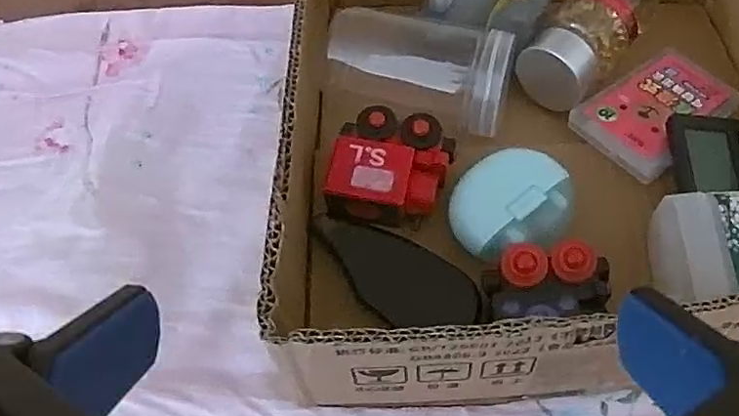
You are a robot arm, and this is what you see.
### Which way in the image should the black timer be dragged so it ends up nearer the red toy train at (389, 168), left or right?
left

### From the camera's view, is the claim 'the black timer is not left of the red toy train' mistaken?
no

